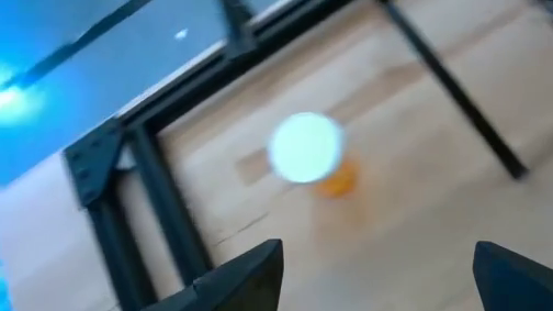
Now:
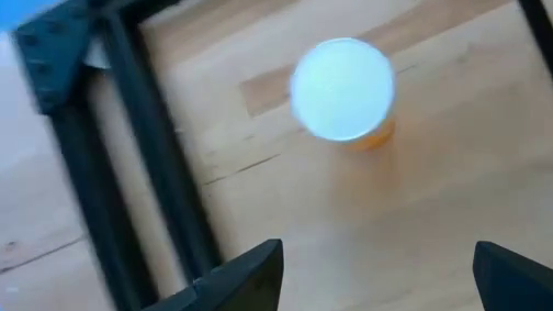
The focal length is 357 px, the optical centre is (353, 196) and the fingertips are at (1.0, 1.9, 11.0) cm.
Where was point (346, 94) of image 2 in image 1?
[310, 148]
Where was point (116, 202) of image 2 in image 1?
[142, 271]
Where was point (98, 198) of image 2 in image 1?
[127, 269]
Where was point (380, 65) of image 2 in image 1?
[331, 125]
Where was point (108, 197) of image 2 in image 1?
[135, 267]
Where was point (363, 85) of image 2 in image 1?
[321, 140]
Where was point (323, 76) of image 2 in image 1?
[292, 138]
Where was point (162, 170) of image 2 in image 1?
[179, 240]
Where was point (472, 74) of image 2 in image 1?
[408, 127]
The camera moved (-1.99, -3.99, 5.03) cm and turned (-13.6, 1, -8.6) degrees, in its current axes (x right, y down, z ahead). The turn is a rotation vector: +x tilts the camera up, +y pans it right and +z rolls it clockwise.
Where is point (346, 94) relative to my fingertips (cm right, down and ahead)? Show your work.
In image 1: (310, 148)
Lens distortion: small
Corrected for the turn = (310, 148) rotated by (13.6, -1, 8.6) degrees = (315, 50)
Shift in y = 50 - 94 = -44 px
Pixels from centre = 50 - 196 = -146 px
Depth = (focal length * move down - pixels from centre * move ahead) / shift = (357 * (-3.99) - (-146) * 5.03) / (-44) = (-1424.43 - (-734.38)) / (-44) = -690.05 / (-44) = 15.7 cm
Right of the camera = (x - centre x) * depth / focal length = (346 - 353) * 15.7 / 357 = -0.3 cm
Down from the camera = (y - centre y) * depth / focal length = (94 - 196) * 15.7 / 357 = -4.5 cm
From the fingertips = (right, down, depth) - fingertips = (-0.3, -4.5, 15.7) - (1.0, 1.9, 11.0) = (-1.3, -6.4, 4.7) cm
Between the fingers? no
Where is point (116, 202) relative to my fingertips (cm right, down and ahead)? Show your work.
In image 1: (142, 271)
Lens distortion: small
Corrected for the turn = (142, 271) rotated by (13.6, -1, 8.6) degrees = (133, 153)
Shift in y = 153 - 202 = -49 px
Pixels from centre = 153 - 196 = -43 px
Depth = (focal length * move down - pixels from centre * move ahead) / shift = (357 * (-3.99) - (-43) * 5.03) / (-49) = (-1424.43 - (-216.29)) / (-49) = -1208.14 / (-49) = 24.7 cm
Right of the camera: about -16.6 cm
Down from the camera: about 0.4 cm
From the fingertips = (right, down, depth) - fingertips = (-16.6, 0.4, 24.7) - (1.0, 1.9, 11.0) = (-17.6, -1.5, 13.7) cm
Between the fingers? no
